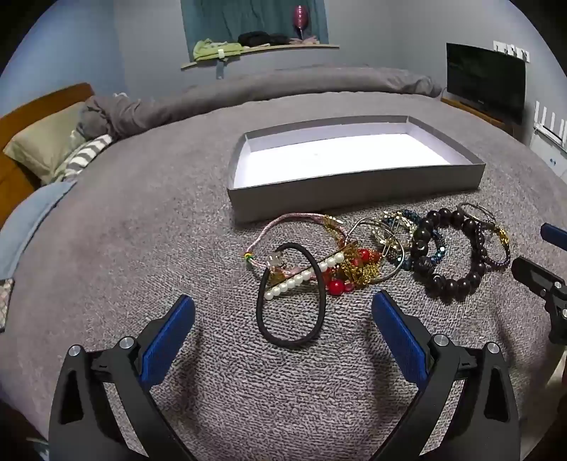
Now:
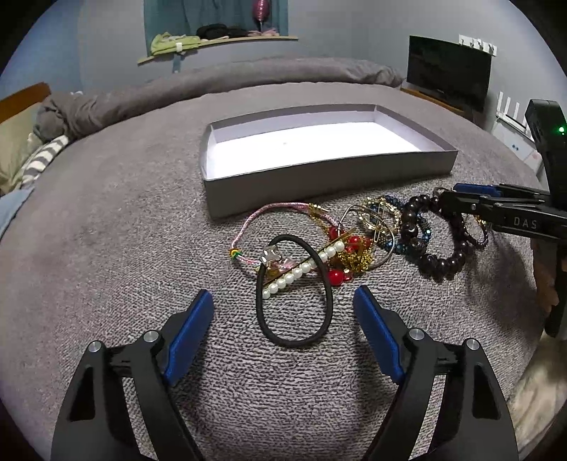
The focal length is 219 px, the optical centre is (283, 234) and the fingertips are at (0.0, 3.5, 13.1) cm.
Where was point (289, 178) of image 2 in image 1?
[311, 189]
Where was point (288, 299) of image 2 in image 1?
[288, 302]
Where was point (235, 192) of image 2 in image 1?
[258, 201]
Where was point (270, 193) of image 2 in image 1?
[292, 203]
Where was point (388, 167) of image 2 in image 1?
[410, 181]
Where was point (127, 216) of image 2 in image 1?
[162, 216]
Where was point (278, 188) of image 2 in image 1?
[300, 198]
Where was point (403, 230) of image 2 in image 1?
[412, 247]
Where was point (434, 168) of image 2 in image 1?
[459, 183]
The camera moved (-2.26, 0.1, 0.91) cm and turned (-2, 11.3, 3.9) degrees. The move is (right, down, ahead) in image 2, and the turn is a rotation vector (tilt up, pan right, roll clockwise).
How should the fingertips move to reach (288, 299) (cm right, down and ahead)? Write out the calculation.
Match in image 1: (288, 302)
Lens distortion: small
Without the rotation = (288, 302) rotated by (2, -11.3, -3.9) degrees = (249, 295)
Shift in x = 249 - 288 = -39 px
Pixels from centre = 249 - 283 = -34 px
Depth = (focal length × move right - pixels from centre × move ahead) / shift = (219 × (-2.26) - (-34) × 0.91) / (-39) = (-494.94 - (-30.94)) / (-39) = -464 / (-39) = 11.9 cm
Right of the camera ≈ 0.3 cm
Down from the camera ≈ 3.7 cm
Offset = (right, down, depth) - fingertips = (0.3, 3.7, 11.9) - (0.0, 3.5, 13.1) = (0.3, 0.2, -1.2) cm
Would the fingertips close on that exact spot? yes
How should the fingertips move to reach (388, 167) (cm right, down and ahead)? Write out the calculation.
Match in image 1: (410, 181)
Lens distortion: too large to triangulate
Depth ≈ 18.0 cm
Right of the camera ≈ 9.8 cm
Down from the camera ≈ -6.2 cm
Offset = (right, down, depth) - fingertips = (9.8, -6.2, 18.0) - (0.0, 3.5, 13.1) = (9.8, -9.7, 4.9) cm
Would the fingertips close on that exact spot? no
